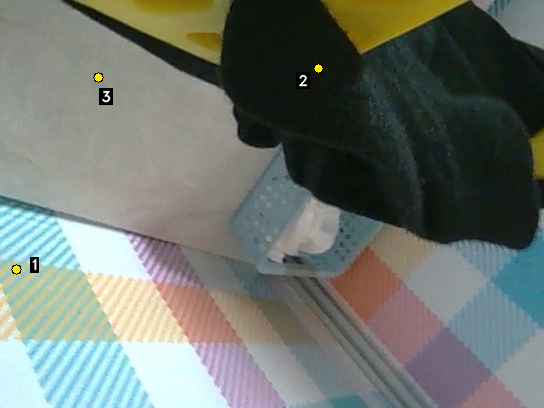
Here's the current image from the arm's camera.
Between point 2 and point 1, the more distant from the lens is point 1.
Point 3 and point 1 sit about 17.7 cm from each other.
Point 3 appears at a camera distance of 46.1 cm.
